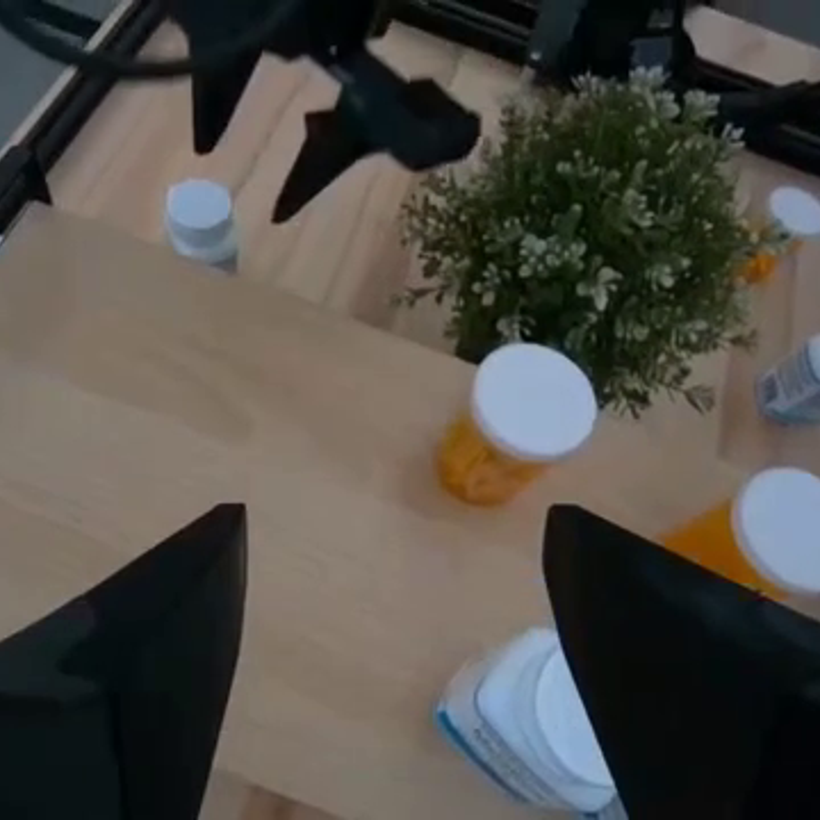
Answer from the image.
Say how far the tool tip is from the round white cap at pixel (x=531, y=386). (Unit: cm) About 16.9 centimetres.
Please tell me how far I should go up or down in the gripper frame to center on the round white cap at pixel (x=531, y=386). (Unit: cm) Down 2.5 centimetres.
